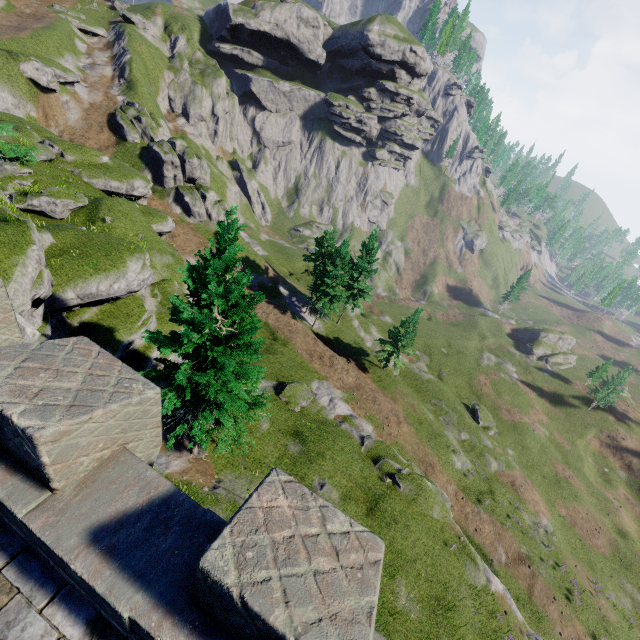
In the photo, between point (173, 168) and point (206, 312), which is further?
point (173, 168)

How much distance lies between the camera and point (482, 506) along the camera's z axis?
31328 mm

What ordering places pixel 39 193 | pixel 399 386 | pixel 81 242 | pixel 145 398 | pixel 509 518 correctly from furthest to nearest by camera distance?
pixel 399 386, pixel 509 518, pixel 39 193, pixel 81 242, pixel 145 398

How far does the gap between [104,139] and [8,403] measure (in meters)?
55.9

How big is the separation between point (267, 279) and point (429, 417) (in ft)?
91.2

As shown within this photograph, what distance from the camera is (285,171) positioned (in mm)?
74250

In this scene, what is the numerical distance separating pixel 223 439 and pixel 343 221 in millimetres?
69001

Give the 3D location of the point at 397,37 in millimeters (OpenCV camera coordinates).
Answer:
(15954, -58155, 65875)

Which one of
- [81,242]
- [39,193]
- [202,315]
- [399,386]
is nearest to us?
[202,315]

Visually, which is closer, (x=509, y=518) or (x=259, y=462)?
(x=259, y=462)

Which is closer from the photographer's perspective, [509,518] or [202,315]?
[202,315]

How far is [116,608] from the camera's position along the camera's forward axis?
2631 millimetres

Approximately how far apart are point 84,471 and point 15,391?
3.46 ft

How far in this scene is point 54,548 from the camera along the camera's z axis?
2811mm

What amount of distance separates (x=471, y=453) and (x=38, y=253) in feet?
143

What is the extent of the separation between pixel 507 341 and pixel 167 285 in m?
69.8

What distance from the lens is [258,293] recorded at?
14.0 meters

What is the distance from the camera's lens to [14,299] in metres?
13.3

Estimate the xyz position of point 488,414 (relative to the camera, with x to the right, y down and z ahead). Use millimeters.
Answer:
(24551, 13769, 46625)

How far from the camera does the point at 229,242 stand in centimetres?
1130

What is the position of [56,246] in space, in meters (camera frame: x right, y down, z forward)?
(-14.99, -4.18, 18.20)

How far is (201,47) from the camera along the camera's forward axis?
217 feet

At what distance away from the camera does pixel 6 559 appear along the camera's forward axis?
3426 mm
